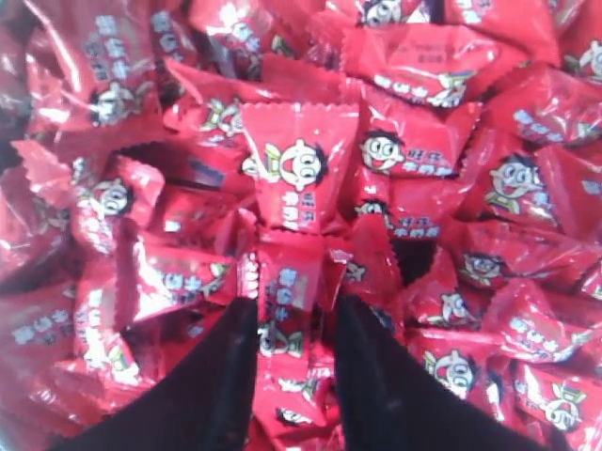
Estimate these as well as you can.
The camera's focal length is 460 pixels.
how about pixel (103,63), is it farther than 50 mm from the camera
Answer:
yep
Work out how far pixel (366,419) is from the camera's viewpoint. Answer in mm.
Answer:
81 mm
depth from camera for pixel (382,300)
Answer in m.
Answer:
0.137 m
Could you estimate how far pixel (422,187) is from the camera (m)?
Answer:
0.133 m
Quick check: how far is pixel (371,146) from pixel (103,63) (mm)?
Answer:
70 mm
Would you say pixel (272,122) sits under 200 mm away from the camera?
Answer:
yep
